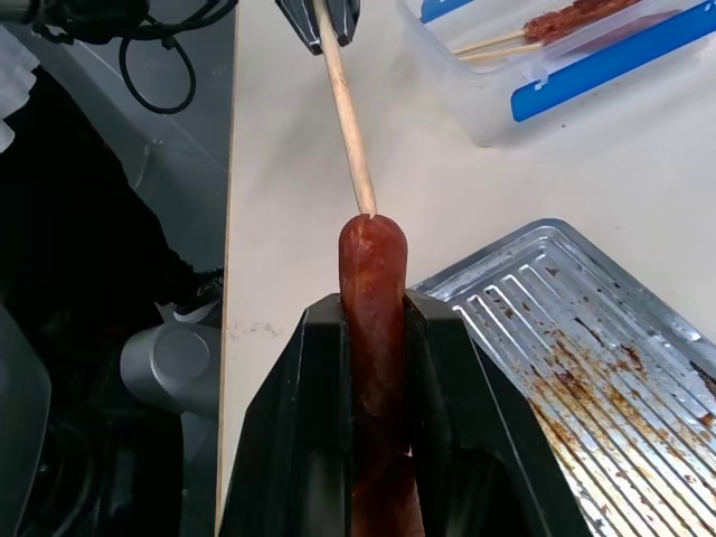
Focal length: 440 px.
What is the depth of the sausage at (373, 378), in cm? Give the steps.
True size ≈ 5.0 cm
Endpoints: (373, 217), (374, 480)
Size in the image = √((374 − 373)² + (480 − 217)²) = 263 px
Distance = focal length × true size / size in the image = 440 × 5.0 / 263 = 8.4 cm
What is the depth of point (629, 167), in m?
0.277
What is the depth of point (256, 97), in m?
0.434
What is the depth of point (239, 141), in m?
0.393
